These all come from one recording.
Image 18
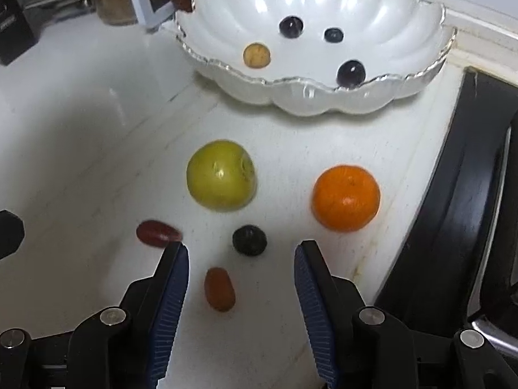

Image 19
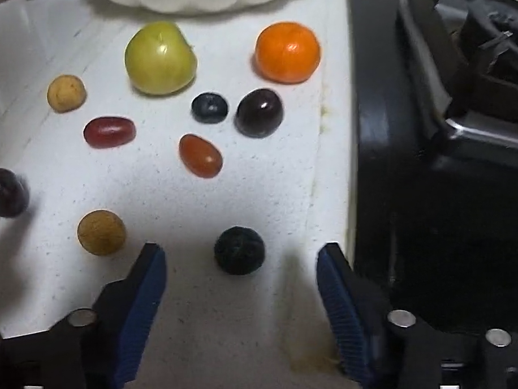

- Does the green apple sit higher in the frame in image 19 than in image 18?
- Yes.
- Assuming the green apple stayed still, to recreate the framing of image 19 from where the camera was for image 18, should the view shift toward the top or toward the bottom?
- Toward the bottom.
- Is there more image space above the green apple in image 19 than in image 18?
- No.
